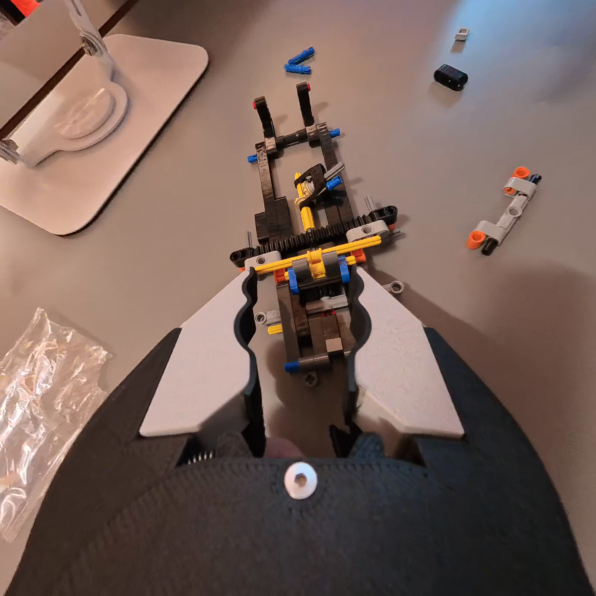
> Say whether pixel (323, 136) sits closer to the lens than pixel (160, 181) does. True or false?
true
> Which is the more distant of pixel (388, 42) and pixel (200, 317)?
pixel (388, 42)
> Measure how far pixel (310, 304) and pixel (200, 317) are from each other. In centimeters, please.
6.7 centimeters
